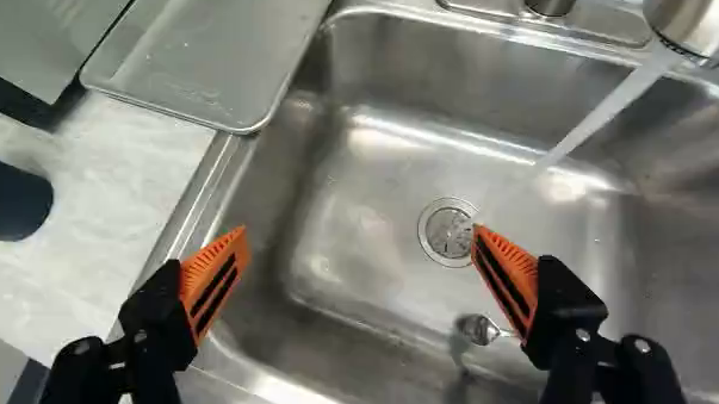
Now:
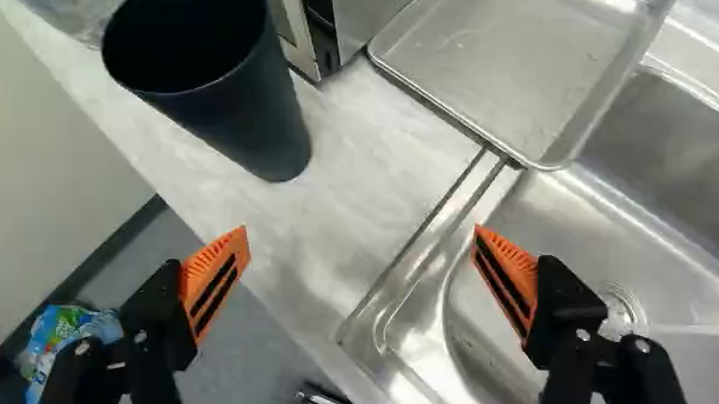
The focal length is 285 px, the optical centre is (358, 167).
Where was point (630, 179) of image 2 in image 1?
[419, 105]
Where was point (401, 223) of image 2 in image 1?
[146, 229]
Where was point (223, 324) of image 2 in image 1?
hidden
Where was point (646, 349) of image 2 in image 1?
on the gripper
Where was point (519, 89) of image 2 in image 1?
[241, 67]
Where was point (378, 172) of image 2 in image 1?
[120, 189]
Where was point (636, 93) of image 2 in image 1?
[365, 33]
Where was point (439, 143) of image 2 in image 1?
[175, 141]
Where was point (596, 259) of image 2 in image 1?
[423, 183]
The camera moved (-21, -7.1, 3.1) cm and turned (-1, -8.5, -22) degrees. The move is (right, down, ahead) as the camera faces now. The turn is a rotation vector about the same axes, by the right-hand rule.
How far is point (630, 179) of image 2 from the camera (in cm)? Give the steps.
In image 1: (419, 105)
Lens distortion: small
With the camera's turn undone = (419, 105) rotated by (1, 8.5, 22) degrees = (485, 134)
Shift in x = 485 - 630 = -145 px
Pixels from centre = 485 - 358 = 127 px
Depth = (focal length * move right - pixels from centre * move ahead) / shift = (285 * (-21) - 127 * 3.1) / (-145) = (-5985 - 393.7) / (-145) = -6378.7 / (-145) = 44.0 cm
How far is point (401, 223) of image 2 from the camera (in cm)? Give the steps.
In image 1: (146, 229)
Lens distortion: small
With the camera's turn undone = (146, 229) rotated by (1, 8.5, 22) degrees = (199, 150)
Shift in x = 199 - 401 = -202 px
Pixels from centre = 199 - 358 = -159 px
Depth = (focal length * move right - pixels from centre * move ahead) / shift = (285 * (-21) - (-159) * 3.1) / (-202) = (-5985 - (-492.9)) / (-202) = -5492.1 / (-202) = 27.2 cm
